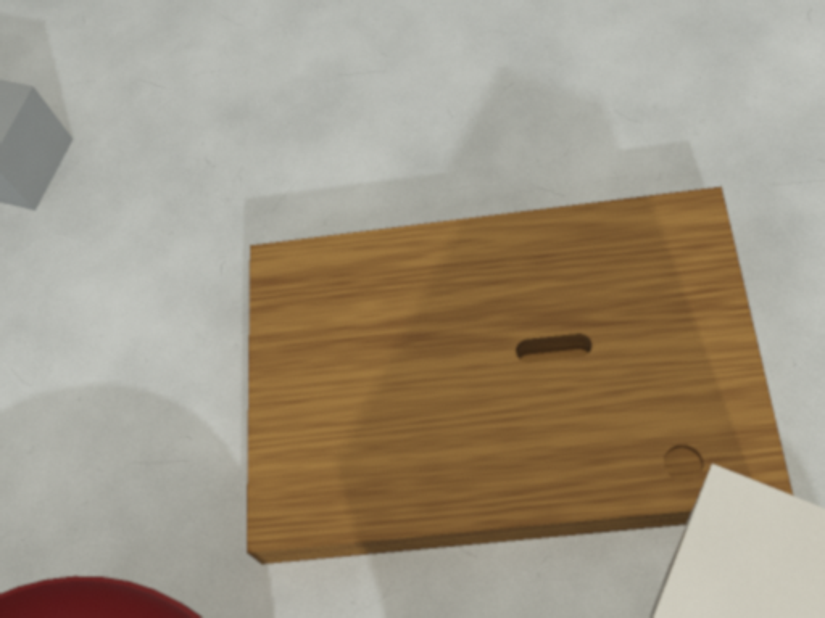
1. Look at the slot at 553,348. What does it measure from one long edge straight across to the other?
Around 0.3 inches
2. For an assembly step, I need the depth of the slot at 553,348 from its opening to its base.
Around 0.5 inches
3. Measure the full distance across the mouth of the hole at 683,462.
Around 0.4 inches
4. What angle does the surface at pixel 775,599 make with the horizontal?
Around 0 degrees
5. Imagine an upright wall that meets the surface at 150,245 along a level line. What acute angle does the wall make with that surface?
Around 90 degrees
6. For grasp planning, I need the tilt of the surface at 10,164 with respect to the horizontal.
Around 90 degrees
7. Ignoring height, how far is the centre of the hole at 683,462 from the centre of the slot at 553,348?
Around 2.0 inches
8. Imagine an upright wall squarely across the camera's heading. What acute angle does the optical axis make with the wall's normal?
Around 63 degrees
